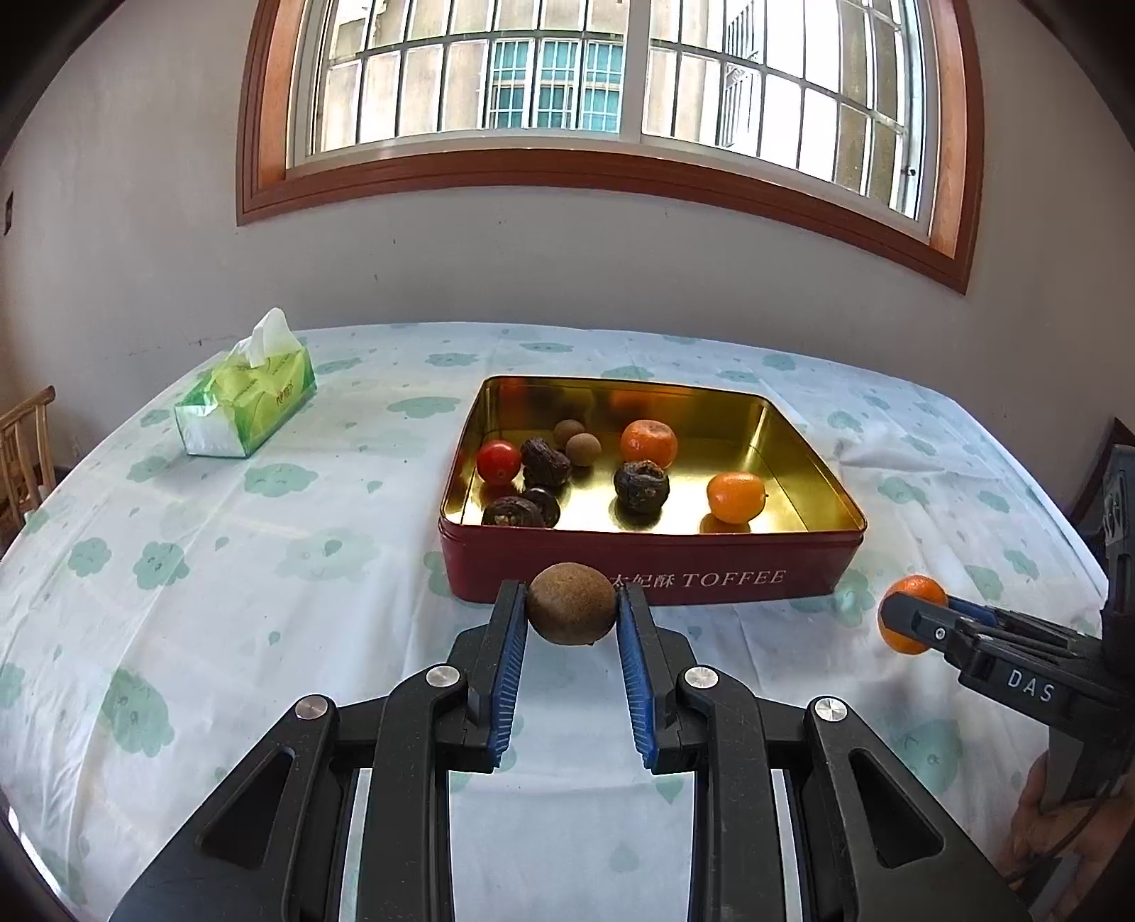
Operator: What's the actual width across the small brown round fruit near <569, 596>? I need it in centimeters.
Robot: 2.4 centimeters
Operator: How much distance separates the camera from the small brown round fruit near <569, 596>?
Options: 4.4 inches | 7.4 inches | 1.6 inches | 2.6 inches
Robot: 4.4 inches
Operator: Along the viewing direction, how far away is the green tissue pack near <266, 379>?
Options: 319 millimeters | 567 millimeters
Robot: 319 millimeters
